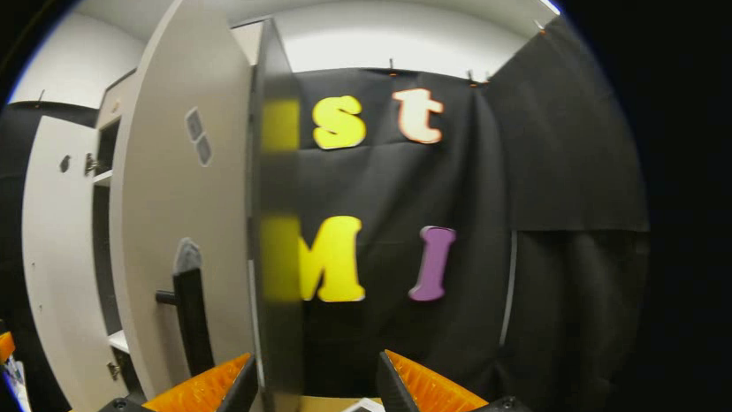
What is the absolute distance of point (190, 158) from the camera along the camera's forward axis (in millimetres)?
208

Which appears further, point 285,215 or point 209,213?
point 285,215

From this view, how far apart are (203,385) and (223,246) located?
8.67 inches

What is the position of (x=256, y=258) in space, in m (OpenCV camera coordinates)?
(-0.153, 0.081, 0.349)

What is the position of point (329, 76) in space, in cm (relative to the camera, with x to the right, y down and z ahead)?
(-11.2, -65.2, 100.4)

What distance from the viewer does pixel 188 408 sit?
0.182 feet

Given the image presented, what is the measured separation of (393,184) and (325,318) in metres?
0.582

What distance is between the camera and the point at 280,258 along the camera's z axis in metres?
0.464

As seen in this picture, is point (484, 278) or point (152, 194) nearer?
point (152, 194)

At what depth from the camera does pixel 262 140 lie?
38.0cm

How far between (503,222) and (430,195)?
1.111ft

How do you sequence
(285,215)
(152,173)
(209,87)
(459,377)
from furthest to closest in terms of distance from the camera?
(459,377)
(285,215)
(209,87)
(152,173)

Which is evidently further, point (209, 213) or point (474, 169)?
point (474, 169)

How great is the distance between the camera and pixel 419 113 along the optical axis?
100.3 cm

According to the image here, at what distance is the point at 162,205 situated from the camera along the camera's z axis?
0.533 ft

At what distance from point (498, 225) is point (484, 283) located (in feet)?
0.849

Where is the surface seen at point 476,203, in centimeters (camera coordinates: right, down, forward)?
(43.6, -3.4, 97.7)

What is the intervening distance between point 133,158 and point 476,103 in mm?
1277

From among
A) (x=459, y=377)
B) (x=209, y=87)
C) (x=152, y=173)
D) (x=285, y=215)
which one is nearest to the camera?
(x=152, y=173)

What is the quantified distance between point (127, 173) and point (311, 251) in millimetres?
781

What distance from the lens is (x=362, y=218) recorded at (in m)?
0.909

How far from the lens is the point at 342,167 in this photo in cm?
93.5

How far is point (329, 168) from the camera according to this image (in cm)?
93.0
